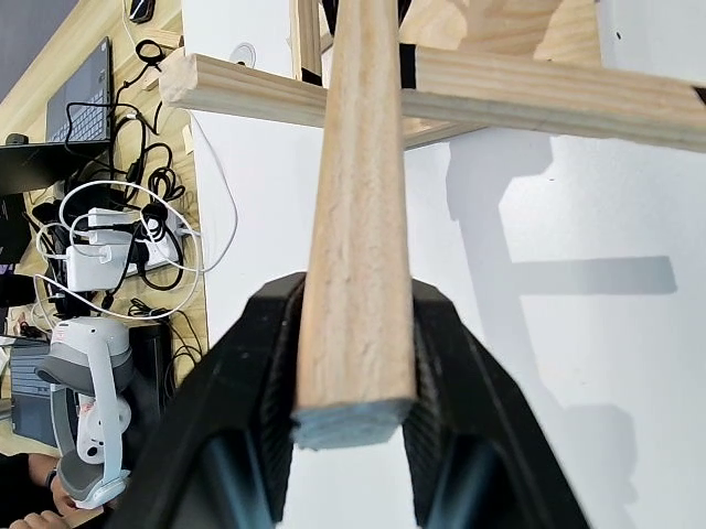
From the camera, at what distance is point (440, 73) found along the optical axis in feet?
0.383

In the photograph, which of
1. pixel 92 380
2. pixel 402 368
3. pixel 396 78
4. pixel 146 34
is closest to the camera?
pixel 402 368

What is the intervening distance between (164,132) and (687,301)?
747 millimetres

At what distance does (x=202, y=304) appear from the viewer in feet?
1.746

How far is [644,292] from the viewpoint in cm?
26.5

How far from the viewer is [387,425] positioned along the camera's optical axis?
7.0cm

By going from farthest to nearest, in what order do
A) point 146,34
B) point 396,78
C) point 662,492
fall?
point 146,34
point 662,492
point 396,78

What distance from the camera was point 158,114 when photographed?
61.7 centimetres

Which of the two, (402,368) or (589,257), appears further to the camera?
(589,257)

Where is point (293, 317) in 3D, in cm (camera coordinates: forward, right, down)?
(7.1, -1.2, 1.0)

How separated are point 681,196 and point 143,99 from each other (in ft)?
2.677

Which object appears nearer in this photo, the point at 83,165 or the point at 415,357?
the point at 415,357

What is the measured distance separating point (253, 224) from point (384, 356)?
451mm

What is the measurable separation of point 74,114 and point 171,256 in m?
0.561

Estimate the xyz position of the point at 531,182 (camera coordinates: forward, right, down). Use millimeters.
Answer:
(305, 164, -83)

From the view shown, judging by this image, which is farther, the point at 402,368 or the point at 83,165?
the point at 83,165

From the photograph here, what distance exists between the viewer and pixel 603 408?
275mm

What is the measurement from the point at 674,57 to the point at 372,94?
32.4 centimetres

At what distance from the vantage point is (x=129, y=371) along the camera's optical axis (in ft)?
1.822

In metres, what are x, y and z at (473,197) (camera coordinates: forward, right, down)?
(0.329, 0.120, -0.075)

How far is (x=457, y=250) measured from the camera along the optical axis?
1.100 feet

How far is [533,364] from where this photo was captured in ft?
0.986
